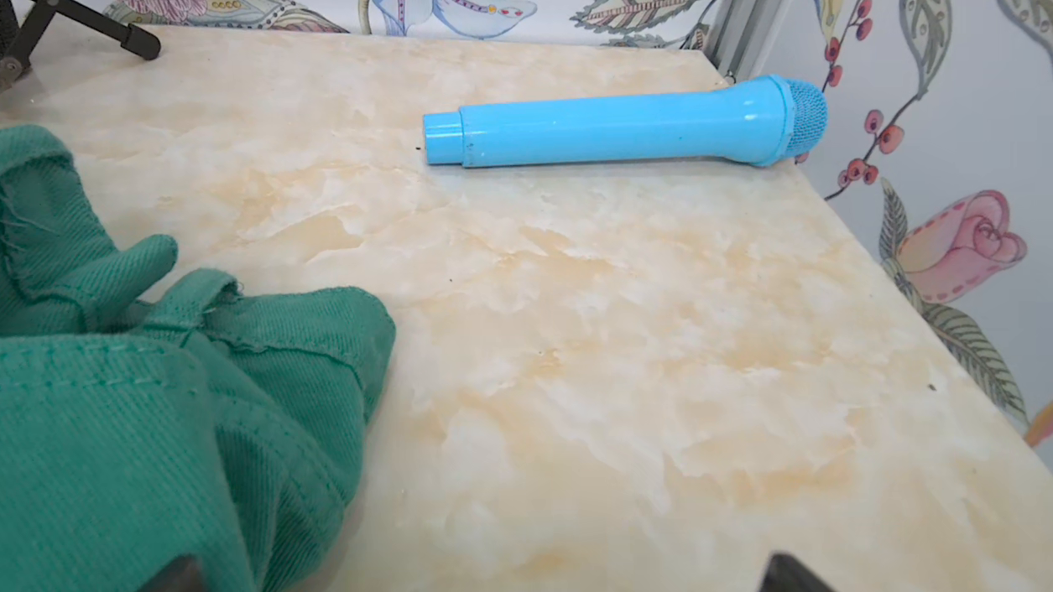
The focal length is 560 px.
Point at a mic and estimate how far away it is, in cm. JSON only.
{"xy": [753, 122], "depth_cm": 31.7}
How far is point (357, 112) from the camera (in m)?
0.34
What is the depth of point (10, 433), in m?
0.10
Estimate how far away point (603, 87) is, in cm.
39.5
